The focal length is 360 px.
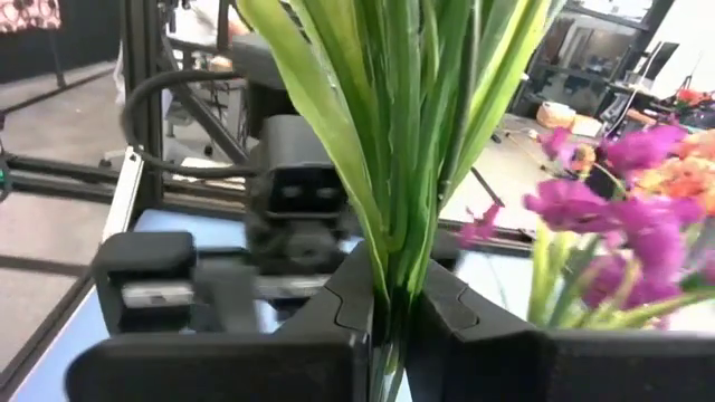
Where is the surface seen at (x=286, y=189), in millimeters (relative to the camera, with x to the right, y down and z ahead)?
(-33, -4, 173)

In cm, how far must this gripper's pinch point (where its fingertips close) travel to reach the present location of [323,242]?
8.5

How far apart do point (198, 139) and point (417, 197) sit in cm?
236.0

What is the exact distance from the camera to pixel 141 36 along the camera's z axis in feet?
1.48

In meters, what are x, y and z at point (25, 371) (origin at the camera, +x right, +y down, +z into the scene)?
(-0.302, 0.159, 0.330)

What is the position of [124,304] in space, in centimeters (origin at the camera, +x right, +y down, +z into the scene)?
(-10.4, 4.8, 16.3)

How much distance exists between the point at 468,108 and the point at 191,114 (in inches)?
20.11

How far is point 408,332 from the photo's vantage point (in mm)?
83

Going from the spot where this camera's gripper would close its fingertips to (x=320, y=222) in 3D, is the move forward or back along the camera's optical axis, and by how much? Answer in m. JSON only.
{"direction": "forward", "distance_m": 0.082}

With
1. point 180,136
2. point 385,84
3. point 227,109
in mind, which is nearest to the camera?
point 385,84

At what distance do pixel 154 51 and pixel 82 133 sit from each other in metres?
2.46

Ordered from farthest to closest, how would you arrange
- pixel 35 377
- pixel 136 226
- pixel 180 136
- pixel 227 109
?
pixel 180 136, pixel 227 109, pixel 136 226, pixel 35 377

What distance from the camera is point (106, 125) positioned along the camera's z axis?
8.294 ft

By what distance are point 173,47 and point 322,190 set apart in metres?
1.65

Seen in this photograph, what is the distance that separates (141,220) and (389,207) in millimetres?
560

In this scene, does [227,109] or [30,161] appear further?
[227,109]

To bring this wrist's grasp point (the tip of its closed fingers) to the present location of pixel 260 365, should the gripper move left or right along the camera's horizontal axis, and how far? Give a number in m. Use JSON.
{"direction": "left", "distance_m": 0.020}

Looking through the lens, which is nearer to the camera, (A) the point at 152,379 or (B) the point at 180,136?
(A) the point at 152,379

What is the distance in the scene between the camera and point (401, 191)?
77 millimetres

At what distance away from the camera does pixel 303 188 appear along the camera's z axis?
17.5 centimetres

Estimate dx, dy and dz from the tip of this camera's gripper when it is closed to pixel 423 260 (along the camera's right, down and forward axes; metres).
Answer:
(0.005, -0.004, -0.028)

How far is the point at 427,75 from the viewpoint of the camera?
0.07m

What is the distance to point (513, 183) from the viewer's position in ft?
10.85

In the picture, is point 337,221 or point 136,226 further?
point 136,226

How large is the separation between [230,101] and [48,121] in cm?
173.6

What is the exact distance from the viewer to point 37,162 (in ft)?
1.89

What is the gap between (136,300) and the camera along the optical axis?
16.3 centimetres
